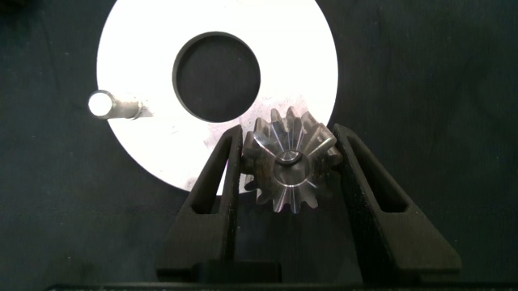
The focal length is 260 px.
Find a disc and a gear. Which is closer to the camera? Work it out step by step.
Disc: at (151, 29), depth ≈ 14.8 cm
Gear: at (292, 154), depth ≈ 10.3 cm
Comparison: 10.3 < 14.8
Closer: gear
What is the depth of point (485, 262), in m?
0.165
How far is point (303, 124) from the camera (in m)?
0.108
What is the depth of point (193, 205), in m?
0.080
